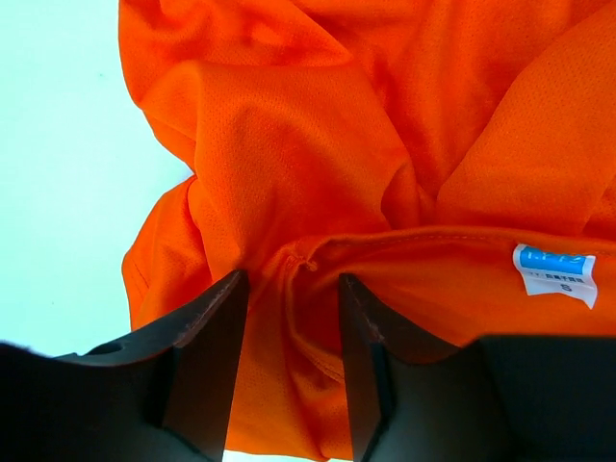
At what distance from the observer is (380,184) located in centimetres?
13.5

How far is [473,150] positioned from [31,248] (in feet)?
0.831

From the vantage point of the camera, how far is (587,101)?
123 millimetres

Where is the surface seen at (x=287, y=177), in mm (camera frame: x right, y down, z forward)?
(-6, -21, 134)

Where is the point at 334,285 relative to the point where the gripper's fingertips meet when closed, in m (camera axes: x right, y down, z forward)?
(0.018, 0.002, 0.002)

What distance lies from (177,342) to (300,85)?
0.093 m

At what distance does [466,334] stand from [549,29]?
0.385 ft

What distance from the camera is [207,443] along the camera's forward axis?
0.321ft

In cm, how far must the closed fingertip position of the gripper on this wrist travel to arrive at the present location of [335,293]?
2.0

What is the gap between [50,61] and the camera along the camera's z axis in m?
0.191

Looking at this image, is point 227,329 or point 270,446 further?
point 270,446

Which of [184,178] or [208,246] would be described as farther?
[184,178]

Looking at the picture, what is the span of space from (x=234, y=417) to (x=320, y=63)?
145 millimetres

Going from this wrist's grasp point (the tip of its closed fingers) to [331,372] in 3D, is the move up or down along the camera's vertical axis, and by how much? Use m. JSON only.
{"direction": "down", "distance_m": 0.035}

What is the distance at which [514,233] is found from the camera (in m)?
0.132

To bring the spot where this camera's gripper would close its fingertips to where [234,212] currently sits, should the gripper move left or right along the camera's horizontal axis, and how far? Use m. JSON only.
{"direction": "left", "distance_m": 0.018}

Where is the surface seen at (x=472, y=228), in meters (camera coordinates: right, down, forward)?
(0.061, -0.003, 0.136)

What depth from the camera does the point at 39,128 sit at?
0.204m

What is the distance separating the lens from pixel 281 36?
0.473 feet

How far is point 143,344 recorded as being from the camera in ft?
0.254

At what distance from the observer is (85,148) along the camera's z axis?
0.665 feet

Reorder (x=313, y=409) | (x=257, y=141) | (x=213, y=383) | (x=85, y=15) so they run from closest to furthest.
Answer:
(x=213, y=383)
(x=257, y=141)
(x=313, y=409)
(x=85, y=15)

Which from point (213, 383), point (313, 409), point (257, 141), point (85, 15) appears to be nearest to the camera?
point (213, 383)

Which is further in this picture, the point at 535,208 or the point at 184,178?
the point at 184,178

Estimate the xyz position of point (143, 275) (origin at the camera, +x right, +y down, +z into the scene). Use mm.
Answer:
(-91, 22, 213)

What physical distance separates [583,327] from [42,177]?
271mm

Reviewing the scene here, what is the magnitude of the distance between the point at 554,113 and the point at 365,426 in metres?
0.119
